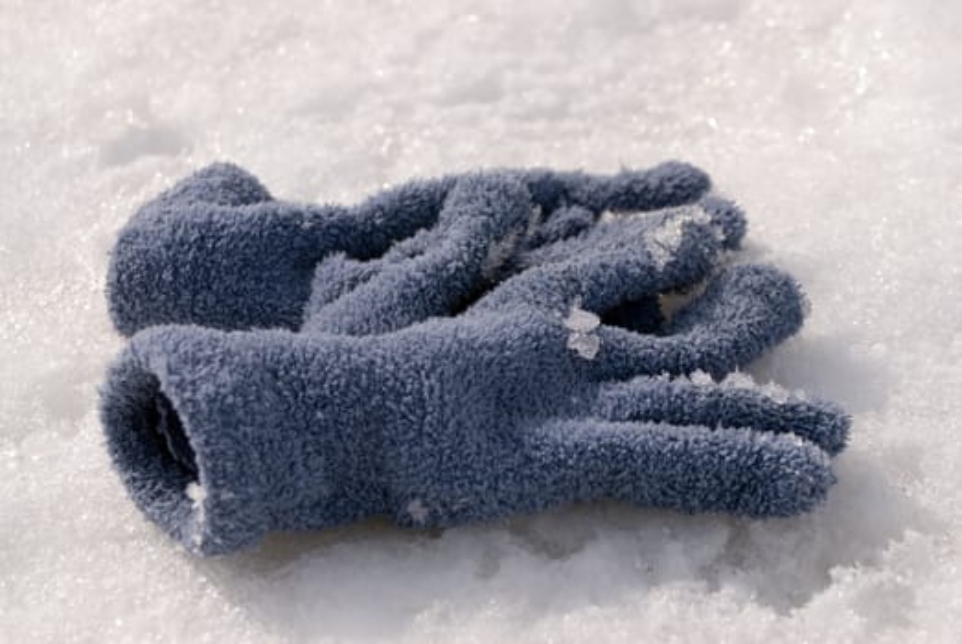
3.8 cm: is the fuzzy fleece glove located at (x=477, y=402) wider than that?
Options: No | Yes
Yes
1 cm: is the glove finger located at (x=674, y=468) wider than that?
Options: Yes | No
Yes
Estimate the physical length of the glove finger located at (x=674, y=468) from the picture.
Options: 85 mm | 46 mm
85 mm
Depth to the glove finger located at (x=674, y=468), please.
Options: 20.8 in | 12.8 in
20.8 in
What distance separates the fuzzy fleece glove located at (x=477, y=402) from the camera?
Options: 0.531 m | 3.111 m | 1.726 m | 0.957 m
0.531 m
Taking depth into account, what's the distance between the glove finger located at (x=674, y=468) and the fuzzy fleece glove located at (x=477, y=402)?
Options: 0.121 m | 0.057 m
0.057 m
